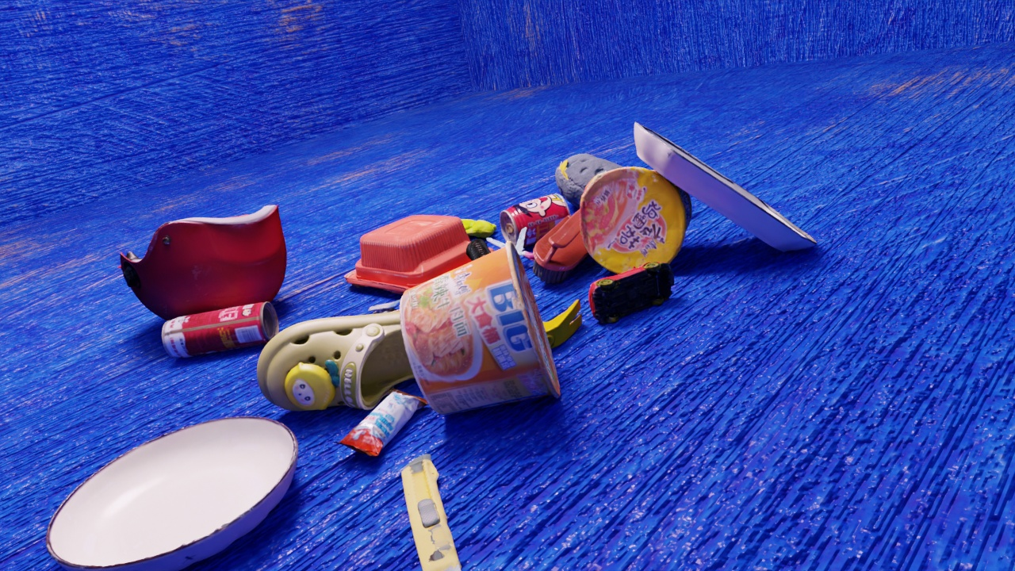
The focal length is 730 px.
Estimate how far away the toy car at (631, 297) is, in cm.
81.7
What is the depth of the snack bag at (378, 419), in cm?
66.5
